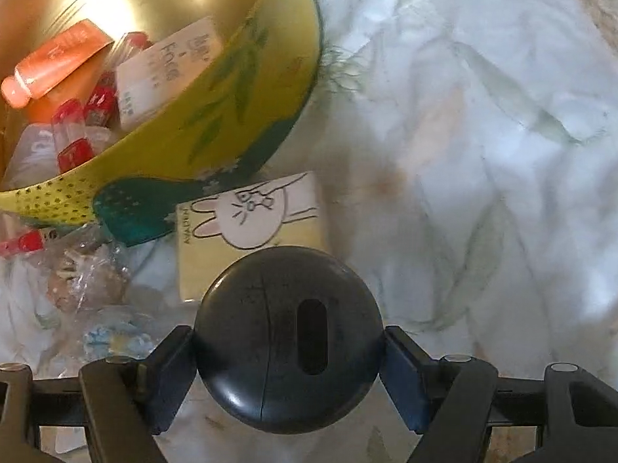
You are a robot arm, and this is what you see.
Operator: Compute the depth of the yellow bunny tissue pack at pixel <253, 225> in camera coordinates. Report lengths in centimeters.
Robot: 23.0
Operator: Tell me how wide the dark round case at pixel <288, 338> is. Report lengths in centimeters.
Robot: 5.1
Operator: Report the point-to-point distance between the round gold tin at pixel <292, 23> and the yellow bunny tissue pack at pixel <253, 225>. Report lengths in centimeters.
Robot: 10.7
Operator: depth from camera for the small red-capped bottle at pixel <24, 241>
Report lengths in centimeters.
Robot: 24.4
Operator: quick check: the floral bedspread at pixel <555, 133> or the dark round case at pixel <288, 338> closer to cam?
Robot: dark round case
